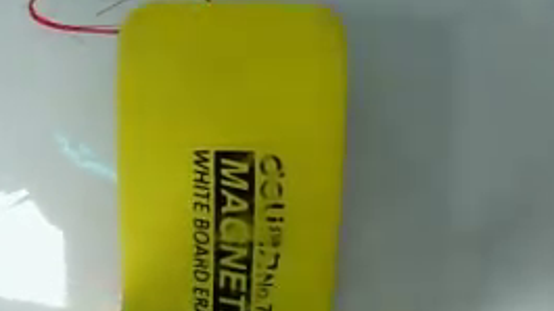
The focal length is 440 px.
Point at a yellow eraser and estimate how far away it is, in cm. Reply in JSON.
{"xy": [228, 99], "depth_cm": 8.5}
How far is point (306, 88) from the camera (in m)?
0.09
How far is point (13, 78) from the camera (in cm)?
12.0
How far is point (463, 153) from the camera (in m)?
0.12
